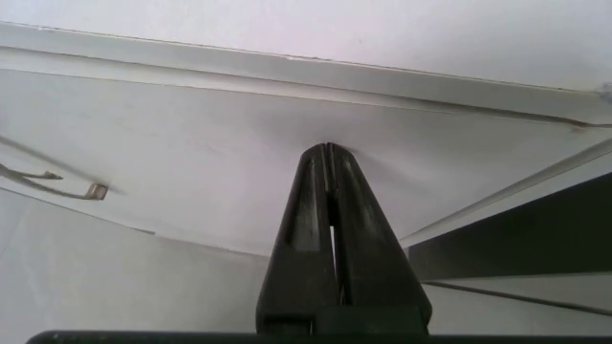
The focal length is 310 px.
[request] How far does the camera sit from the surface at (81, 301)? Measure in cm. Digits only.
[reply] 75
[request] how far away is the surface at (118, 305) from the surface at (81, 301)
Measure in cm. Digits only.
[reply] 10
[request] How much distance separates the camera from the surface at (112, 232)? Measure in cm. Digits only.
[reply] 80
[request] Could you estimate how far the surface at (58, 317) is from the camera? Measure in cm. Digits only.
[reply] 74
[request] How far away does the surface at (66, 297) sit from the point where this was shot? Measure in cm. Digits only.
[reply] 76
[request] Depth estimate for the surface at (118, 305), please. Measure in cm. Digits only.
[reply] 74
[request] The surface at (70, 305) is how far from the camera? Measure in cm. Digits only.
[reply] 75
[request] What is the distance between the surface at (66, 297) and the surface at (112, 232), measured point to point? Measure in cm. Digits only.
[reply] 18
